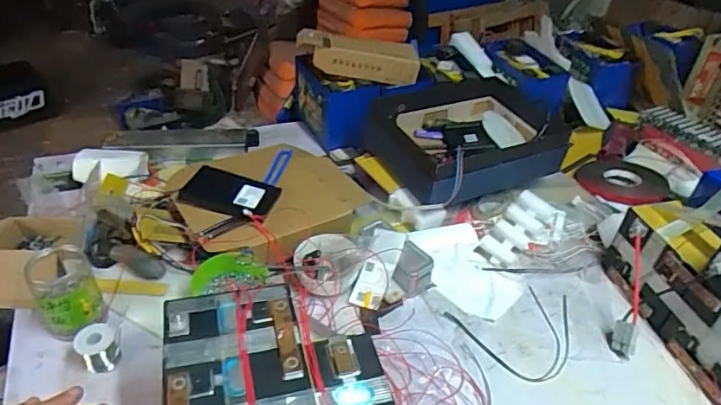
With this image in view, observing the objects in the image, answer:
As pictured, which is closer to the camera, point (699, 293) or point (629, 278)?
point (699, 293)

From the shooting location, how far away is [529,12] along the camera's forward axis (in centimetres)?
232.3

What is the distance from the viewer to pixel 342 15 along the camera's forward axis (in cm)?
232.9

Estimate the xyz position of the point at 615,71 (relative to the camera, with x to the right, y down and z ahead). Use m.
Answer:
(0.669, -0.344, 1.375)

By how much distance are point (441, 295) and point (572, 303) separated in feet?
0.754

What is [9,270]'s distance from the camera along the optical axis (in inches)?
34.63

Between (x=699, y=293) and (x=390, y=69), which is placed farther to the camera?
(x=390, y=69)

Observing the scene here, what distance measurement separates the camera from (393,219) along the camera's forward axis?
104.7cm

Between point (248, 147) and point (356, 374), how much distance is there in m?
0.757

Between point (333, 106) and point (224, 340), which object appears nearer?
point (224, 340)

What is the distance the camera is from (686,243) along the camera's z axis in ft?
2.644

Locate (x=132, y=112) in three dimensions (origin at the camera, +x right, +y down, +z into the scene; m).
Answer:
(-1.063, -0.417, 2.440)

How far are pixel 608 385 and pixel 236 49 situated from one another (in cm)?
242.9

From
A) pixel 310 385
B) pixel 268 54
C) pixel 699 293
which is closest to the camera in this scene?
pixel 310 385

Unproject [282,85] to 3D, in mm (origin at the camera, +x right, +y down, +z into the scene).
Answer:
(-380, -576, 2572)

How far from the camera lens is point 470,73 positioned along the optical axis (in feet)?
4.035

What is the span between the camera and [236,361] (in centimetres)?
56.2

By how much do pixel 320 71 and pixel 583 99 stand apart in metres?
0.657

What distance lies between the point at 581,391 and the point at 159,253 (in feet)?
2.368

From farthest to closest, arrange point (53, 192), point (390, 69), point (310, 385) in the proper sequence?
point (390, 69), point (53, 192), point (310, 385)

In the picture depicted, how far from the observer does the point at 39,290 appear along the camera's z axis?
765mm

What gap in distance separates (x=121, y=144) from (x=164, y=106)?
4.203 feet

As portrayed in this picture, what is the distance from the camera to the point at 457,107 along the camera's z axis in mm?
1201
